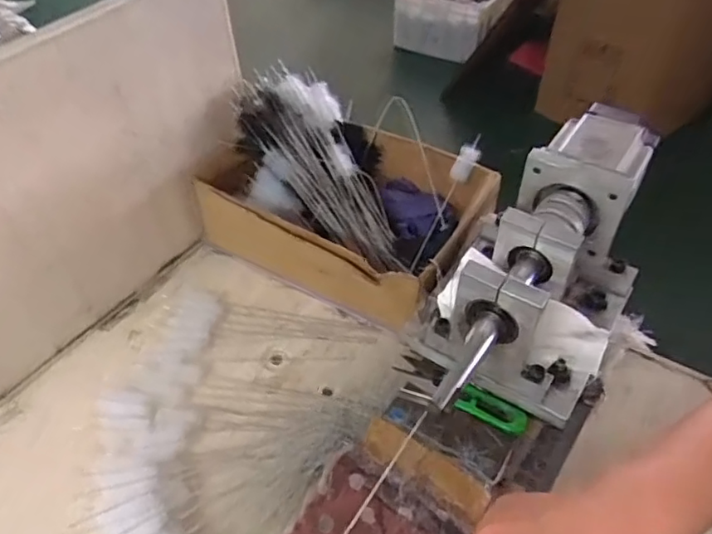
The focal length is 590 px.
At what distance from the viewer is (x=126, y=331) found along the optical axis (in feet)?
1.976

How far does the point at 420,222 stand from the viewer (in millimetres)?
646

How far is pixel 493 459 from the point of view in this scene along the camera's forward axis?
0.454 m

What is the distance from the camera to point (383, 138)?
0.682 meters

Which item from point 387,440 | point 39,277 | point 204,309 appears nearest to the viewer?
point 387,440

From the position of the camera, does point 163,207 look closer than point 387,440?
No

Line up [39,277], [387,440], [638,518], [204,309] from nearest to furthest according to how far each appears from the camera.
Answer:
1. [638,518]
2. [387,440]
3. [39,277]
4. [204,309]

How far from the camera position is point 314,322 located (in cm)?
60.5

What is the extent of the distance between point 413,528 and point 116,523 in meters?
0.219

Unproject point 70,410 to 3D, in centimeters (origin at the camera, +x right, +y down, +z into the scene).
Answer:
(-25.6, 12.9, 52.6)

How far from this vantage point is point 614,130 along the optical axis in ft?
1.698

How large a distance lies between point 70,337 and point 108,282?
66mm

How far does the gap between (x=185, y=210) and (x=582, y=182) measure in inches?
17.28

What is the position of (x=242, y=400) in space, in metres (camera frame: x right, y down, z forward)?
(-0.105, 0.123, 0.542)

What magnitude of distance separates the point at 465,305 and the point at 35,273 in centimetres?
38.2

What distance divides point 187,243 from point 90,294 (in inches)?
5.34

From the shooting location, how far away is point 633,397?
0.534 m

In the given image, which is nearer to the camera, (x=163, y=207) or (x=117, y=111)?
(x=117, y=111)

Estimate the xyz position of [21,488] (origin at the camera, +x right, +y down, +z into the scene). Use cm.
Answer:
(-27.1, 18.0, 47.6)

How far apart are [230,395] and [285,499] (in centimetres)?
11.5

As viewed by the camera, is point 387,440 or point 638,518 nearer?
point 638,518

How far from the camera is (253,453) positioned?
50.3 cm

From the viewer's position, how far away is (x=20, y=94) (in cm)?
44.8
